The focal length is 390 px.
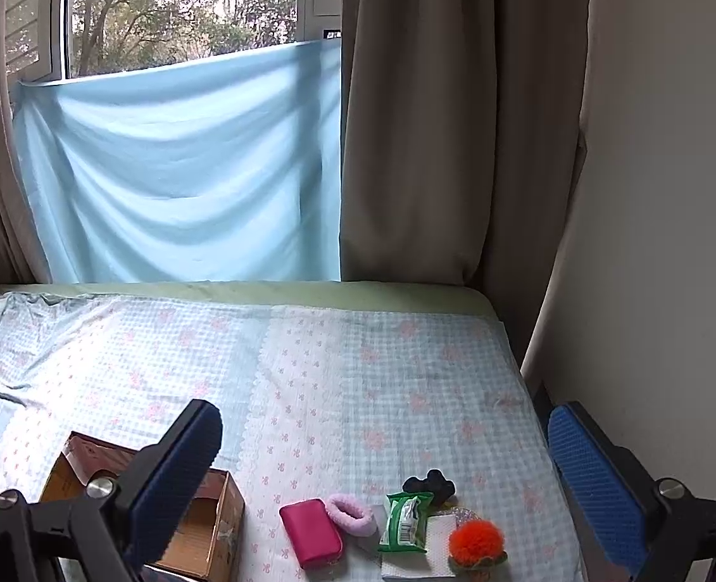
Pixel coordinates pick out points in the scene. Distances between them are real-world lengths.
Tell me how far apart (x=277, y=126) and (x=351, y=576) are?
3.508 ft

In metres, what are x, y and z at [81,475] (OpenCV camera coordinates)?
(-0.485, 0.312, 0.487)

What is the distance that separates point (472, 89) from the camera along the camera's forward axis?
0.734m

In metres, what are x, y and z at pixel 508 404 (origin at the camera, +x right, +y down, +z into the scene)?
(0.287, 0.218, 0.683)

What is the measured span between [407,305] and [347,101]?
0.512m

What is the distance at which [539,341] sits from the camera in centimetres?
99.5

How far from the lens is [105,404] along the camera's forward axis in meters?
0.673

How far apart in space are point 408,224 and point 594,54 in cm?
62.2

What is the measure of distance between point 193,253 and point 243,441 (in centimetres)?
81.0

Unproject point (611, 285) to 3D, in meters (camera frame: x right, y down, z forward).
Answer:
(0.508, -0.013, 0.660)

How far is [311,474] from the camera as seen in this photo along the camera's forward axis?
0.584m

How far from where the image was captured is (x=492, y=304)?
99.8 centimetres

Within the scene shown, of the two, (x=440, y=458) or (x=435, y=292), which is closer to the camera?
(x=440, y=458)

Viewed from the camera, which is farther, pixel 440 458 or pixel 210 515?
pixel 440 458

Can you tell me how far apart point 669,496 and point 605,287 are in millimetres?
763

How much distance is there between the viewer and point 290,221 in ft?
3.909

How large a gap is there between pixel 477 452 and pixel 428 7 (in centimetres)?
85.9

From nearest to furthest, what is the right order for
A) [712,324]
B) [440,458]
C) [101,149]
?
[712,324]
[440,458]
[101,149]

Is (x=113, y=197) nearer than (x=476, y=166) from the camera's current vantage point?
No

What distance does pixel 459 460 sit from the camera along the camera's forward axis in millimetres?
592

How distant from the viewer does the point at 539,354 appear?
3.231 ft

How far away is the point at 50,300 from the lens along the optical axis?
955mm

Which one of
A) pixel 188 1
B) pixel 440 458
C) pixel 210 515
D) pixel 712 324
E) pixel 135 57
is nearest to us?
pixel 712 324
